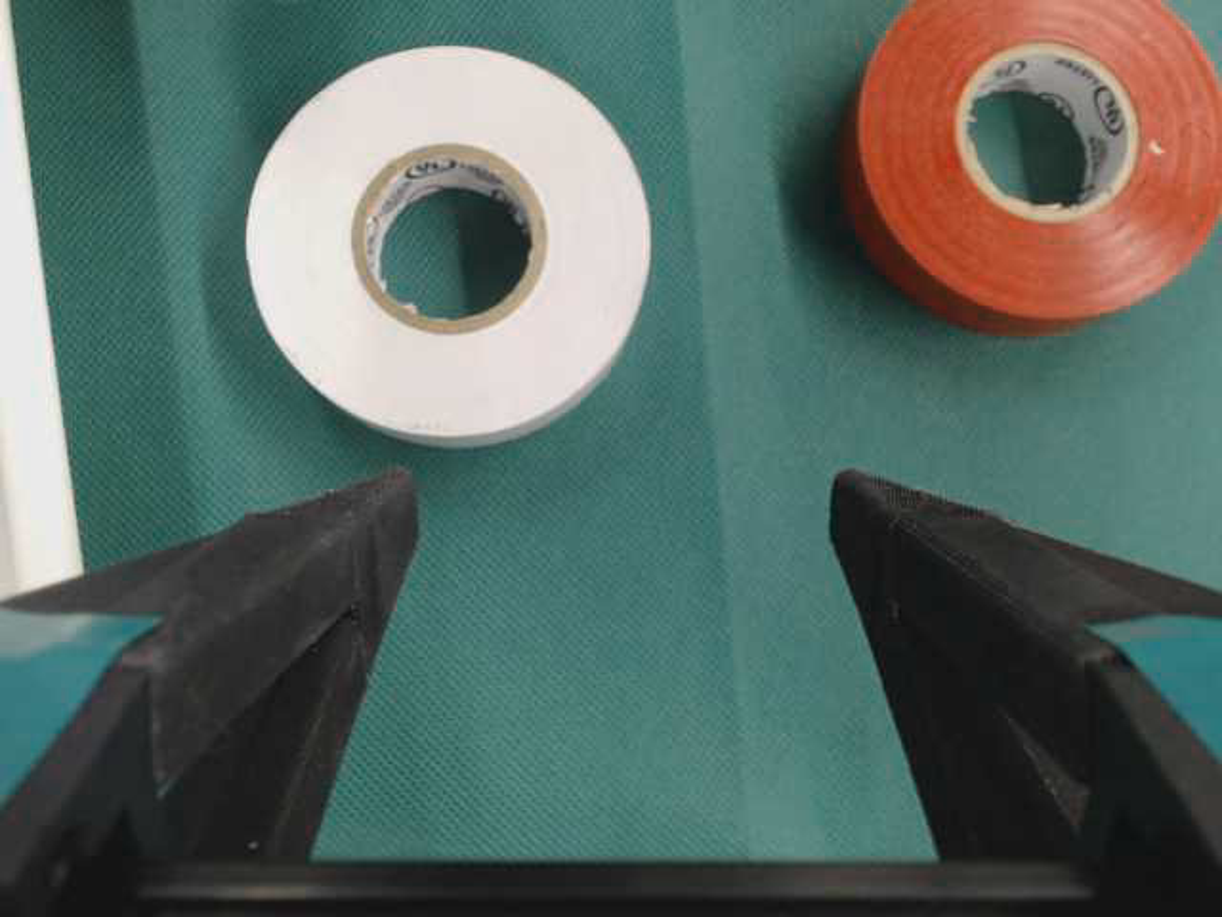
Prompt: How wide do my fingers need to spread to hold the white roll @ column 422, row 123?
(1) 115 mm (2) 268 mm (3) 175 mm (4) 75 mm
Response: 4

